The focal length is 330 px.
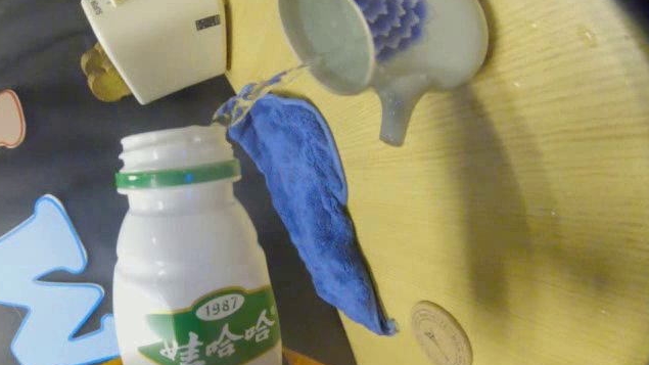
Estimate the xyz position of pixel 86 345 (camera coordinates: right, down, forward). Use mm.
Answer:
(-415, 347, 412)

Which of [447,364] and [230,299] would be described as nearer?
[230,299]

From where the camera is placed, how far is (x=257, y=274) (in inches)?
3.54

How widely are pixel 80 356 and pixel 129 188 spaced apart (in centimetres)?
62.8

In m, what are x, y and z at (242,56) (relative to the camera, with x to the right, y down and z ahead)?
(-0.108, -0.218, 0.452)

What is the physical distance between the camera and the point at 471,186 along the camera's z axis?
0.215 m

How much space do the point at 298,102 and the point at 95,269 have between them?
1.505 feet

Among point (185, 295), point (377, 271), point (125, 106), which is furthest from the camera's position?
point (125, 106)

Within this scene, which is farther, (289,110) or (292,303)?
(292,303)

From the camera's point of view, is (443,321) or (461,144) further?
(443,321)

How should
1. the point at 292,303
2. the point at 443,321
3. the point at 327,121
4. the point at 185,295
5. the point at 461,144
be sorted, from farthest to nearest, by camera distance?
the point at 292,303, the point at 327,121, the point at 443,321, the point at 461,144, the point at 185,295

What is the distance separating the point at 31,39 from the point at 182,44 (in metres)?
0.442

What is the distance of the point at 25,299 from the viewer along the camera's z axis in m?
0.378

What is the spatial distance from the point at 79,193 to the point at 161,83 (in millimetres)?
271

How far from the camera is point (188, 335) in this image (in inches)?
2.79

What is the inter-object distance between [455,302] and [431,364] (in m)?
0.146

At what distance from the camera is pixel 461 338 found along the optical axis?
0.273 m

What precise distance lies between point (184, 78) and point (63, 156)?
281mm

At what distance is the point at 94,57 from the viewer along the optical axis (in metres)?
0.376

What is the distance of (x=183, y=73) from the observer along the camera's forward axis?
423 millimetres

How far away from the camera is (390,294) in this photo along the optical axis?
1.307ft

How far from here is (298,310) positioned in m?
0.568

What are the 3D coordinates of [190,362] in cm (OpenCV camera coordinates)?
(-3.2, 5.6, 7.0)
